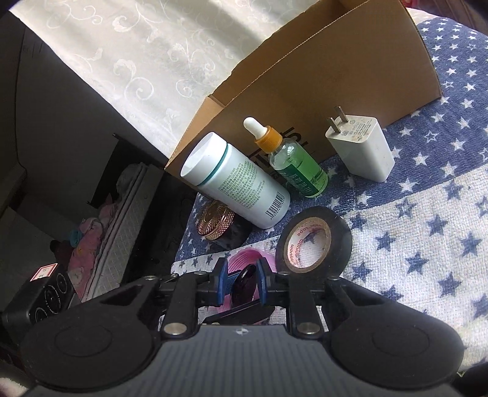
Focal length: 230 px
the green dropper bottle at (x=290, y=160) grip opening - 31 millimeters
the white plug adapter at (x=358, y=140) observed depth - 136 millimeters
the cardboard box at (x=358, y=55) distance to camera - 129 millimeters
